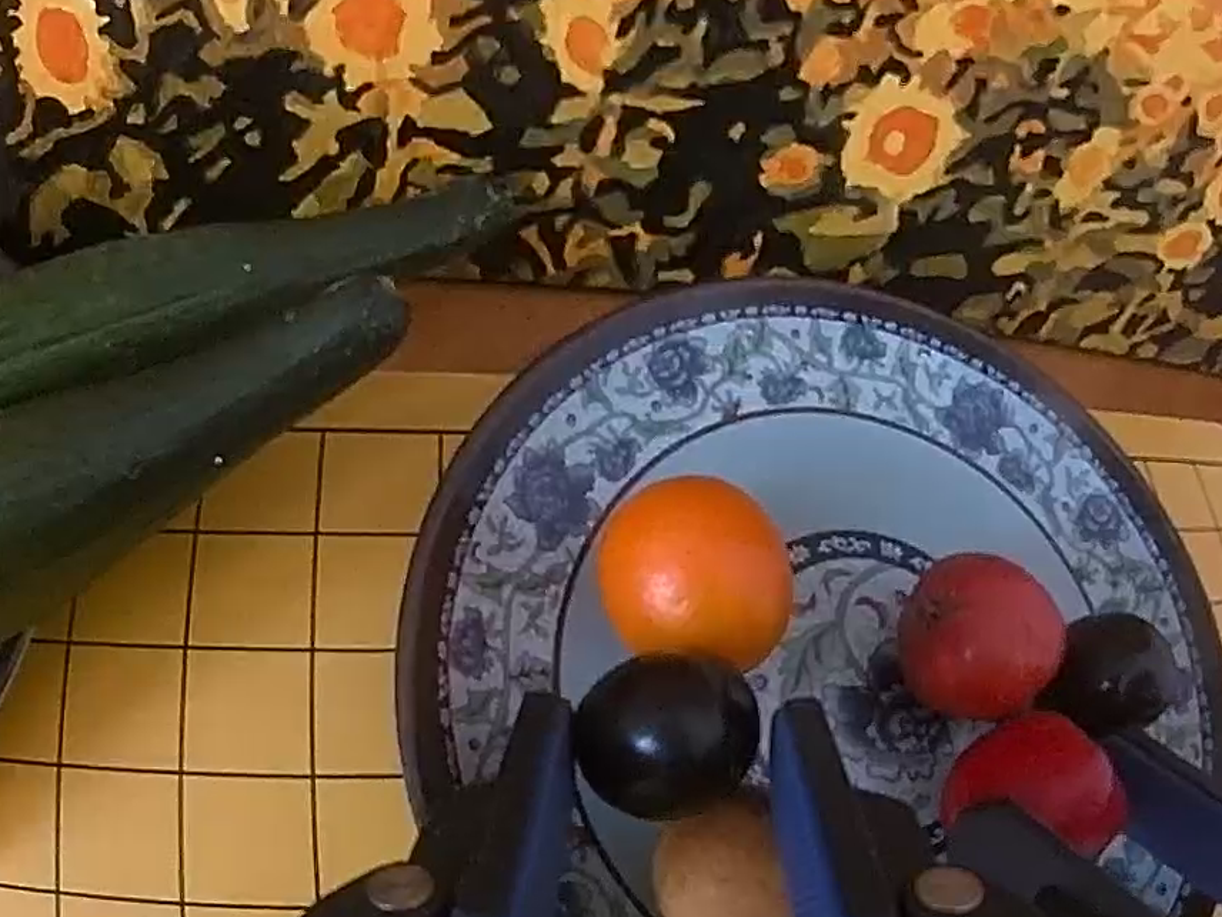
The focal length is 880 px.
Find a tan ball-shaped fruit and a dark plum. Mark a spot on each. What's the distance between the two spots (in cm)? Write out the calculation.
Tan ball-shaped fruit: at (723, 880), depth ≈ 11.8 cm
Dark plum: at (665, 737), depth ≈ 11.2 cm
Gap across the image ≈ 2.5 cm
Depth gap = 11.8 − 11.2 = 0.6 cm
Total distance = √(gap across the image² + depth gap²) = √(2.5² + 0.6²) = 2.6 cm
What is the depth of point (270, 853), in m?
0.125
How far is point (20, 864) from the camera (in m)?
0.109
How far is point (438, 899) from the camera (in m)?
0.076
